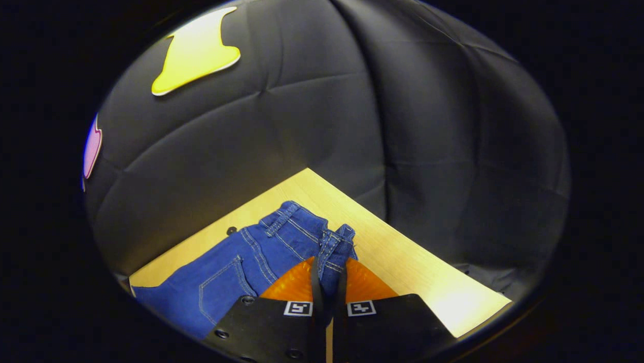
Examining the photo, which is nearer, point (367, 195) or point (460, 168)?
point (460, 168)

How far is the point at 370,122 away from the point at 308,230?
349mm

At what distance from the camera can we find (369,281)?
86 mm

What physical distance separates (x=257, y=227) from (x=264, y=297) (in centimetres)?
12.9

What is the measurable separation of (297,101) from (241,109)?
9.5cm

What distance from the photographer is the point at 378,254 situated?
152mm

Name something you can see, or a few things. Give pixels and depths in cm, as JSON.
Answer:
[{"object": "bunched waistband", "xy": [331, 249], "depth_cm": 13.9}]

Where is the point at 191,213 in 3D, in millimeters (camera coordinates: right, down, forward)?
(-247, 66, 235)

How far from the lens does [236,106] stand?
0.198 metres

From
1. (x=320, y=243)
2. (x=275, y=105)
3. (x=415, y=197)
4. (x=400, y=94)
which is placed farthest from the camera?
(x=415, y=197)

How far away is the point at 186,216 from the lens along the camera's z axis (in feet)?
0.750

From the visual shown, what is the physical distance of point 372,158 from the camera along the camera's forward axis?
1.526ft

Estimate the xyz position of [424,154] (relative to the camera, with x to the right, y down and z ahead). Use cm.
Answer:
(29.8, -9.0, 40.6)

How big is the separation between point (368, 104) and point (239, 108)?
29.0 cm

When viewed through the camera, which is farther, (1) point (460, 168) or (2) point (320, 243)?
(1) point (460, 168)

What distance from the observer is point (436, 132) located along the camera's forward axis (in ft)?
1.142

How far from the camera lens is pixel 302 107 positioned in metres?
0.261

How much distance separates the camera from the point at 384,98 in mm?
367
